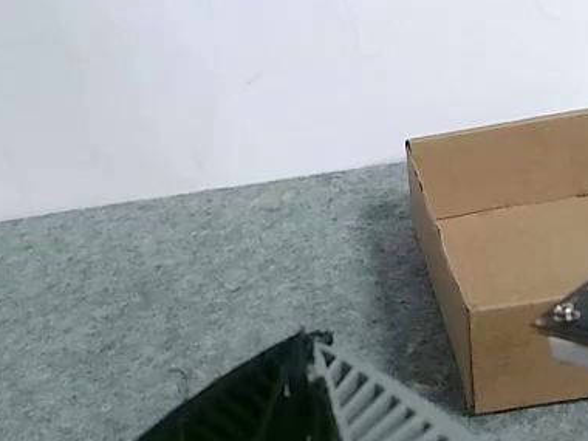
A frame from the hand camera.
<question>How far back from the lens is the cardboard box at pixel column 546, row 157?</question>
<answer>37.2 cm</answer>
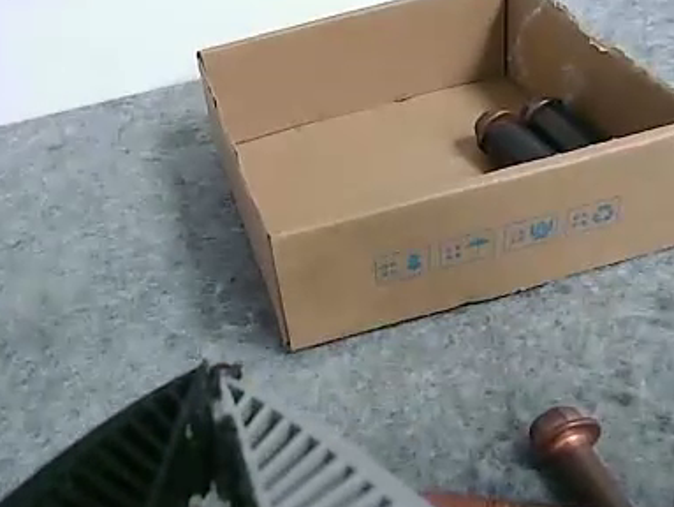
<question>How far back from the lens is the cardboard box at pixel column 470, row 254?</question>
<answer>26.8 cm</answer>
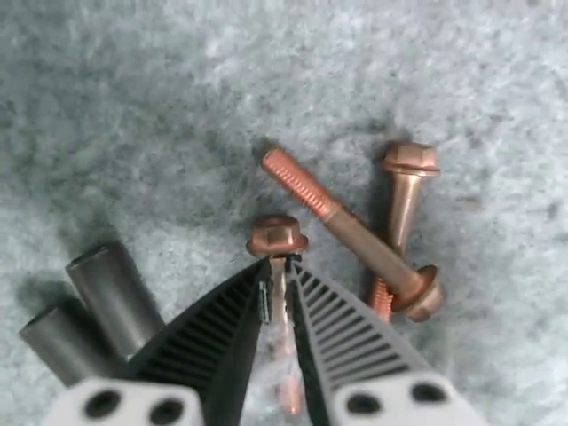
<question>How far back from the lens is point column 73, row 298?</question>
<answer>13.2 cm</answer>
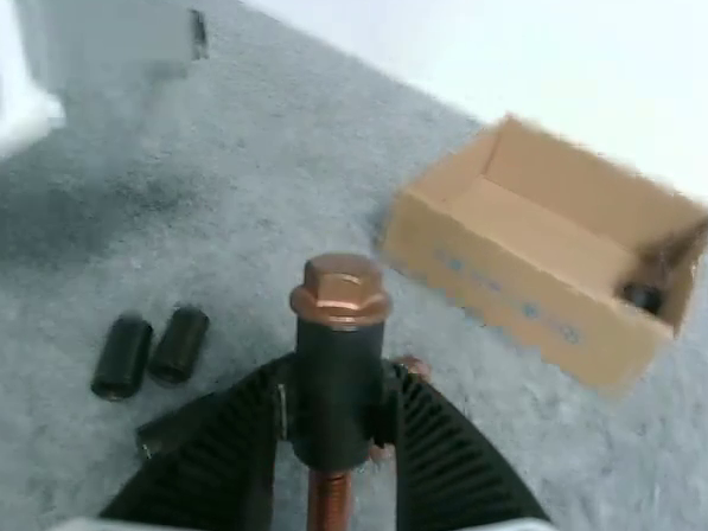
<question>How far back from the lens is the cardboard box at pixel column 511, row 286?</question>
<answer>27.1 cm</answer>
